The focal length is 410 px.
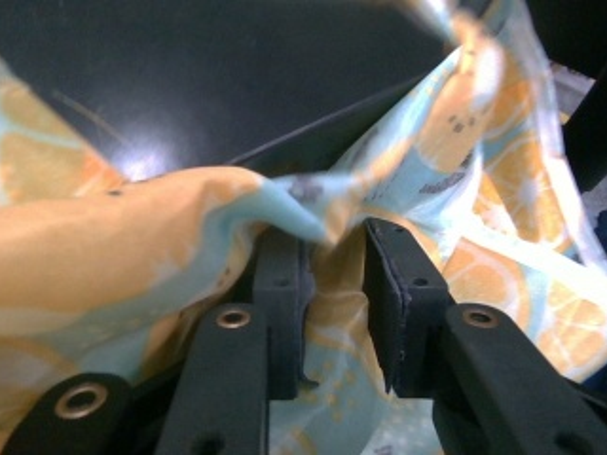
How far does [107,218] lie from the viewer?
66mm

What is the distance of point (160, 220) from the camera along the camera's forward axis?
0.07 m

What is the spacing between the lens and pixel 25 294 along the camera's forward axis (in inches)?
2.45

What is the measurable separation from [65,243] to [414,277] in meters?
0.06

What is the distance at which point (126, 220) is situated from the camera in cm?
6.7

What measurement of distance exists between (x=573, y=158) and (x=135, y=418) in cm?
48.4

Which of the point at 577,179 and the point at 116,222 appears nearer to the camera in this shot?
the point at 116,222

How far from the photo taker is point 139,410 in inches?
2.36

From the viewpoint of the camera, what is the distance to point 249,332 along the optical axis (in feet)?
0.22

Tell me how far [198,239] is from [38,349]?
0.03 meters

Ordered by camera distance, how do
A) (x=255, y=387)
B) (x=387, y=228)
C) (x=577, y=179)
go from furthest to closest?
(x=577, y=179)
(x=387, y=228)
(x=255, y=387)

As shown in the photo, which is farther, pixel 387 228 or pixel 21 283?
pixel 387 228

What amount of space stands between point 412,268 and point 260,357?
0.04m

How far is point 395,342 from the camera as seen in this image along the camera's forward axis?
0.250ft

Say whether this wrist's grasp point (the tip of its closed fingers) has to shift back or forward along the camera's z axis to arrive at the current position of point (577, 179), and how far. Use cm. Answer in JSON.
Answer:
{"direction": "forward", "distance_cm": 32.4}

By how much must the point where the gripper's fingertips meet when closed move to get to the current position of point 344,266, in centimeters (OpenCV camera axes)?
(0.3, 0.2, -0.7)

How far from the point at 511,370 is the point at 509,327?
1.1cm

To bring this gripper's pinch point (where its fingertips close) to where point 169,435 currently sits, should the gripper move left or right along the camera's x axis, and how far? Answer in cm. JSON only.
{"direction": "left", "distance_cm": 2.3}

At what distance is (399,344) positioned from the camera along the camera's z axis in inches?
2.98

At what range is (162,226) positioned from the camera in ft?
0.23

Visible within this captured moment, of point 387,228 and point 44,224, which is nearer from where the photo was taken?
point 44,224

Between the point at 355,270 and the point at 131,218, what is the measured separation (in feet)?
0.19

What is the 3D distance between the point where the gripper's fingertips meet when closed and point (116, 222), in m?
0.06

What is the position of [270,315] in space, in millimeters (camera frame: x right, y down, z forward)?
(-6, 16, 73)

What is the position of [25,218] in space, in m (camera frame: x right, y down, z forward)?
(-0.044, -0.001, 0.064)

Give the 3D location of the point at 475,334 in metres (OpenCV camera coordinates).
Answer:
(0.027, 0.017, 0.065)

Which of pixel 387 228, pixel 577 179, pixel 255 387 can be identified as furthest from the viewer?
pixel 577 179
